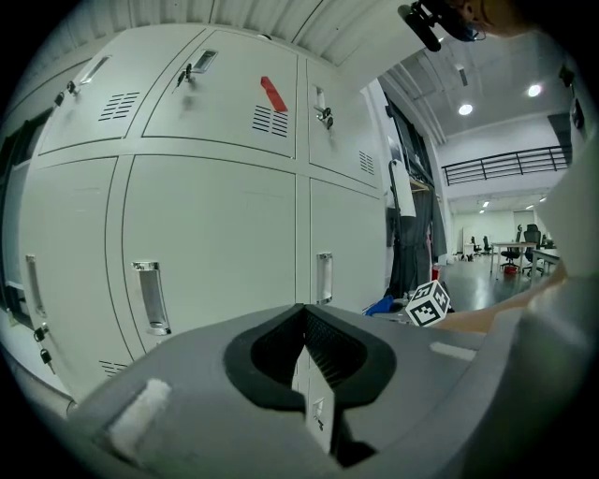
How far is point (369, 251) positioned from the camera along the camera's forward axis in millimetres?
355

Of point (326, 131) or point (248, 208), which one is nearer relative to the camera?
point (248, 208)

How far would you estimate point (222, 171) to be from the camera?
174mm

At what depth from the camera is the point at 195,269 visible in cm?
15.7

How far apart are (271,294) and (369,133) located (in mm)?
555

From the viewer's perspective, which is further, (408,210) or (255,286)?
(408,210)

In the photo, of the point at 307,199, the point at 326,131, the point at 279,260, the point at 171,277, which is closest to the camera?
the point at 171,277

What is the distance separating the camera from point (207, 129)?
157 mm

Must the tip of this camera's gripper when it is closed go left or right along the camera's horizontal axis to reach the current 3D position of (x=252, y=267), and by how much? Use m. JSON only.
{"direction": "left", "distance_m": 0.079}

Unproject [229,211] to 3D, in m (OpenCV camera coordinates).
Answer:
(-0.098, -0.038, 0.182)

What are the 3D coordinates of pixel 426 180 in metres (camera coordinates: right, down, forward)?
(3.588, -1.695, 3.085)

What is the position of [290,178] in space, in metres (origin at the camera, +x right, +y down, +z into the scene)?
(-0.018, -0.106, 0.233)

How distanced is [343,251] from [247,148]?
26.6 centimetres

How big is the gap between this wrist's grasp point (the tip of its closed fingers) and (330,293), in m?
0.188

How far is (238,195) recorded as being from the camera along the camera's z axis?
0.615ft

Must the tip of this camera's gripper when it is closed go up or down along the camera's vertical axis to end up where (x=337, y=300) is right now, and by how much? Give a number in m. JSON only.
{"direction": "down", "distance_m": 0.082}

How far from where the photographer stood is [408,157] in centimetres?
231.0

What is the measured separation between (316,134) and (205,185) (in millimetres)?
249

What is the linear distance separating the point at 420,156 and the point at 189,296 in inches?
206.00

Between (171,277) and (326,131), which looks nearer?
(171,277)

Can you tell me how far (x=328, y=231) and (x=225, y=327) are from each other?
0.238 meters

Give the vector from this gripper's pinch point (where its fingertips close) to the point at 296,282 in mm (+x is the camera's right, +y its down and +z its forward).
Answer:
(-16, 21, 127)

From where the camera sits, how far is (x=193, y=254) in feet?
0.512

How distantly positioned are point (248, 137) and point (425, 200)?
1.236m

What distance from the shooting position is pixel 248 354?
5.0cm

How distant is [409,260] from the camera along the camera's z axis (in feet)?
3.277

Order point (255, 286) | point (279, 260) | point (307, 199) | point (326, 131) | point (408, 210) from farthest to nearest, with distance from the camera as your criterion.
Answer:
point (408, 210) → point (326, 131) → point (307, 199) → point (279, 260) → point (255, 286)
